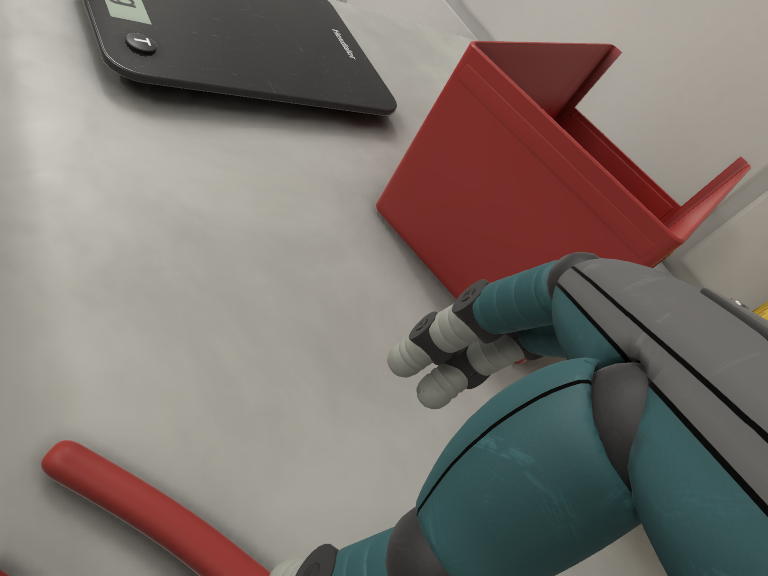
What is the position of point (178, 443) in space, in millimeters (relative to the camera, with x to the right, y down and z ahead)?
(-82, 62, 215)

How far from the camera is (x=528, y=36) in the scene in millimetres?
642

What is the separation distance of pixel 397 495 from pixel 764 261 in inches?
16.48

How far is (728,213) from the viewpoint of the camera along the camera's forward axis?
49.7cm

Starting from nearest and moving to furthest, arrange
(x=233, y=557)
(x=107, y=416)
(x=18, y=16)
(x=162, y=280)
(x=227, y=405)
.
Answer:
1. (x=233, y=557)
2. (x=107, y=416)
3. (x=227, y=405)
4. (x=162, y=280)
5. (x=18, y=16)

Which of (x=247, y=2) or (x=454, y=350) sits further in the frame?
(x=247, y=2)

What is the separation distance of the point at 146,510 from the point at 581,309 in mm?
162

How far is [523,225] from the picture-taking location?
0.987 feet

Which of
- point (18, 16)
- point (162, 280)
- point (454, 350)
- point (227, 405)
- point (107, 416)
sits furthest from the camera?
point (18, 16)

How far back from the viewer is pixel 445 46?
0.626 meters

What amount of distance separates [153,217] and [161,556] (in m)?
0.162

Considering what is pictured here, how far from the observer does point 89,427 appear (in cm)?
20.3

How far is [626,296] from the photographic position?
0.088m

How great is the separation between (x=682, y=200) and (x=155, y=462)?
0.516m

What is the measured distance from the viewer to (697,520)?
56 mm

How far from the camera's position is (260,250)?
0.298 m

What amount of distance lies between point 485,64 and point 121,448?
0.811ft

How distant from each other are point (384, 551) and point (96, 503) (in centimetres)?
13.7

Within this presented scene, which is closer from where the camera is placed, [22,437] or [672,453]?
[672,453]

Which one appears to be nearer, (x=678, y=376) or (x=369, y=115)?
(x=678, y=376)

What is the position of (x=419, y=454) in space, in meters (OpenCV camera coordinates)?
(0.017, 0.082, 0.266)

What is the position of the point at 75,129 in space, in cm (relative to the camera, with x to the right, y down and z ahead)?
(-16.4, -8.4, 28.9)

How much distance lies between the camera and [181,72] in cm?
33.2
